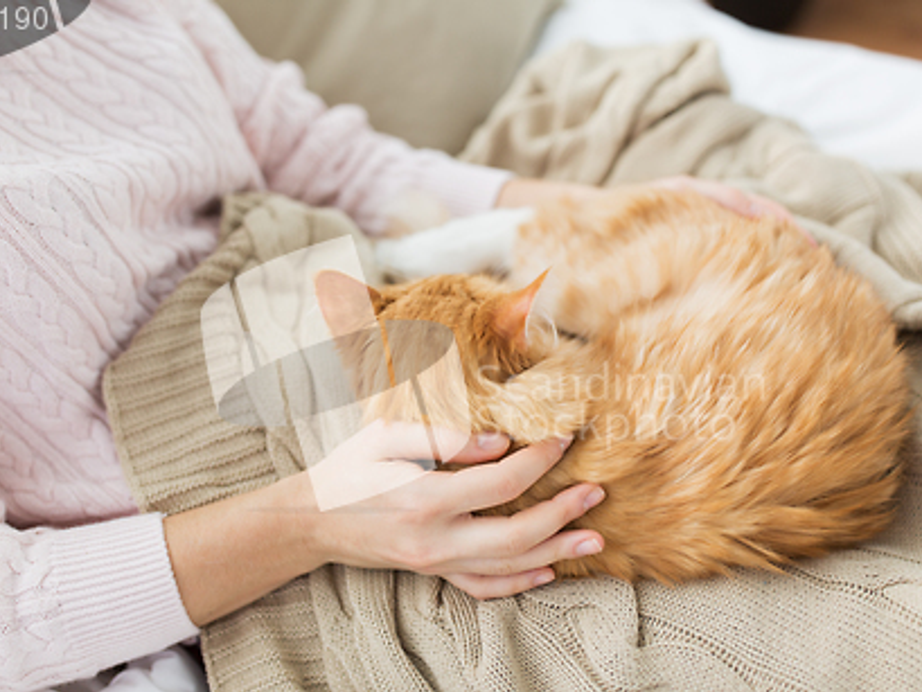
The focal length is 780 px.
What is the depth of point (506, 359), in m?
0.47
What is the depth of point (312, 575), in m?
0.51
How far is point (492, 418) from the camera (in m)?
0.46
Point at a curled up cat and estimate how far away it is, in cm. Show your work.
Pixel: (668, 379)
Endpoints: (325, 271), (898, 451)
Size in the image = sqrt((898 - 325)^2 + (451 - 271)^2) = 601 px
Actual size ≈ 36.0 cm
Depth = focal length * actual size / size in the image = 780 * 36.0 / 601 = 46.7 cm
